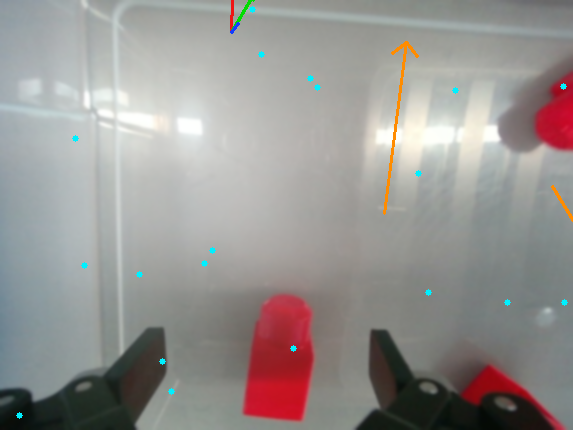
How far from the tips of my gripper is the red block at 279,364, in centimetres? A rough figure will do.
1
